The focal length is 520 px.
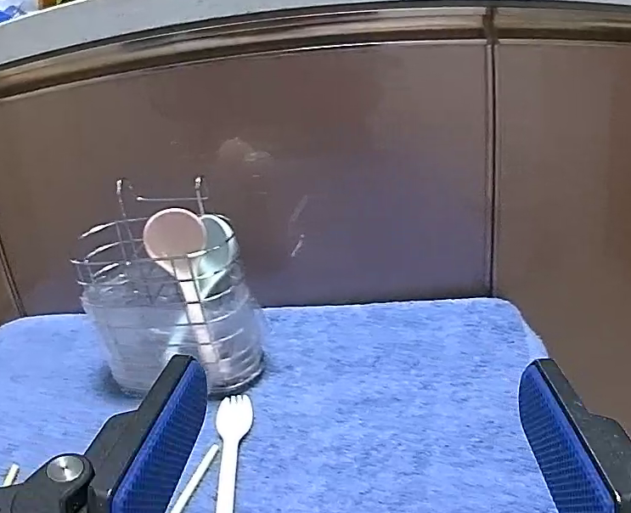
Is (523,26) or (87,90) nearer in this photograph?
(523,26)

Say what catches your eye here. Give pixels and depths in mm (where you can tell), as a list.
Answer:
- wire holder (169, 310)
- pink spoon (173, 242): 395 mm
- towel (394, 497): 309 mm

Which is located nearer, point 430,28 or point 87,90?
point 430,28

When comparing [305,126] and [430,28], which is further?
[305,126]

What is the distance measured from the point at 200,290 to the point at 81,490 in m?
0.338

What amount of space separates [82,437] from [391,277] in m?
0.333

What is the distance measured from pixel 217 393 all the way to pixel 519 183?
0.338 meters

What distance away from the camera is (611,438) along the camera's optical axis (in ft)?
0.257

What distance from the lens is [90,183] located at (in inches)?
19.92

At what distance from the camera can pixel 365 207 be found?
1.633ft

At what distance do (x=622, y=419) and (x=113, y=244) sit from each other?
26.83 inches

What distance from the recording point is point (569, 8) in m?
0.398

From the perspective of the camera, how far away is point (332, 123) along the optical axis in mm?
464

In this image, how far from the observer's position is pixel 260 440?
1.219 feet

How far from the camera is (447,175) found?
1.570ft

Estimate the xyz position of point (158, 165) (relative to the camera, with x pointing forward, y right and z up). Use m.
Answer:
(0.493, -0.155, 0.088)

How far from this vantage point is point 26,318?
0.570 meters

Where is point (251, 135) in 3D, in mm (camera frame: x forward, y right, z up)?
(474, -60, 111)
